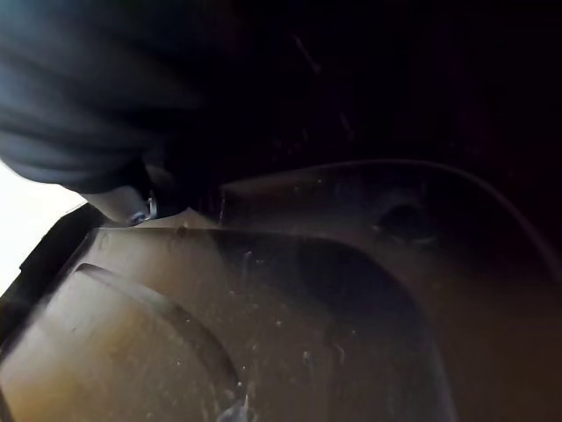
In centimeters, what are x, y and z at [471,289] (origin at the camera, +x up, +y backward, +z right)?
(-1.2, -4.9, 3.6)

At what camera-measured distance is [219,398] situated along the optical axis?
0.215 ft

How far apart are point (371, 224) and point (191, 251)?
0.200ft

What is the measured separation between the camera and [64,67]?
1.82 inches

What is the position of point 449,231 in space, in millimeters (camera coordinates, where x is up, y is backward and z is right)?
(-2, -62, 40)

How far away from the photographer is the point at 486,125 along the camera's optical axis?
0.241 ft

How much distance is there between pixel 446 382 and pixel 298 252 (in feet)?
0.14

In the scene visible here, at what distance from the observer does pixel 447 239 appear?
0.198 ft

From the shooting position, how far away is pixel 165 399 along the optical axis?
7.7 centimetres

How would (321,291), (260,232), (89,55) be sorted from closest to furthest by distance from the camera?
(89,55) < (321,291) < (260,232)

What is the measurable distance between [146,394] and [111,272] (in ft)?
0.20

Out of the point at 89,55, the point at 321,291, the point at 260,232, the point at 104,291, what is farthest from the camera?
the point at 104,291

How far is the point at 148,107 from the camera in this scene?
0.06m

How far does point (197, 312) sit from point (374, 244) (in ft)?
0.18

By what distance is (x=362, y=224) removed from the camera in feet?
0.25

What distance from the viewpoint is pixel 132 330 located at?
97 mm

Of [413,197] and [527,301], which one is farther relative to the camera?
[413,197]

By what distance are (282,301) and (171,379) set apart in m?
0.04

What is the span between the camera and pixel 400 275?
0.06m

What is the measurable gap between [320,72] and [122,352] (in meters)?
0.11

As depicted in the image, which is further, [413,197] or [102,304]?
[102,304]

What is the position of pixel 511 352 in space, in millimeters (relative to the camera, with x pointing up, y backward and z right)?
(-23, -50, 44)
